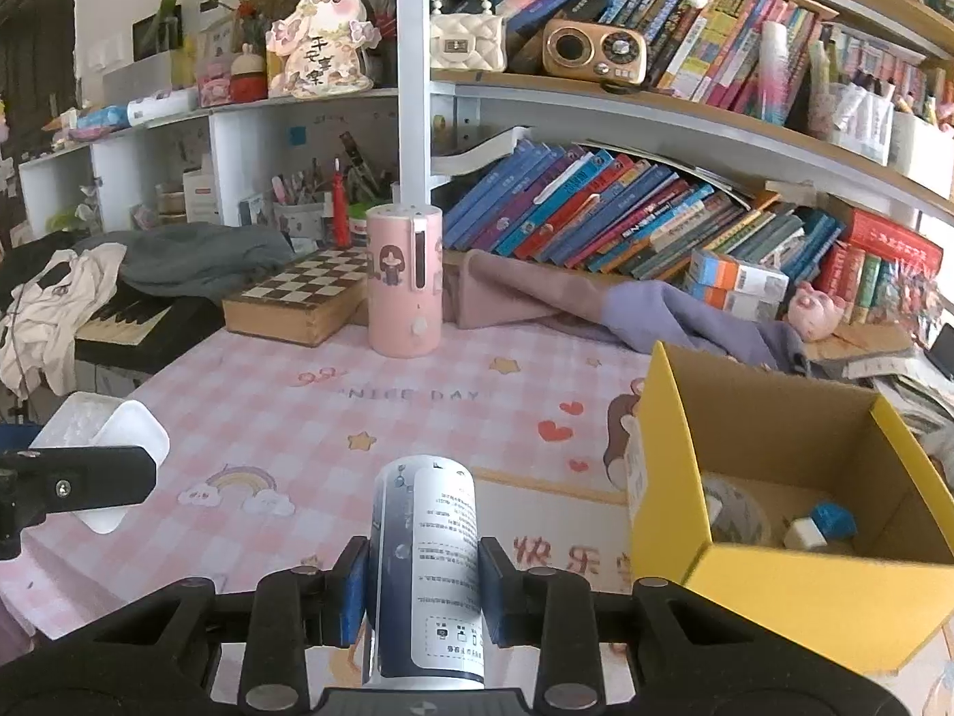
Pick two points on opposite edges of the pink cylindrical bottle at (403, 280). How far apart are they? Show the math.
Real span ~ 8.0 cm
Opposite edges: (367, 281), (441, 280)
Span in the image = sqrt((441 - 367)**2 + (281 - 280)**2) = 74 px
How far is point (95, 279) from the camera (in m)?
0.69
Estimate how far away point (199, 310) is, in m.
0.64
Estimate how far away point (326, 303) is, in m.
0.59
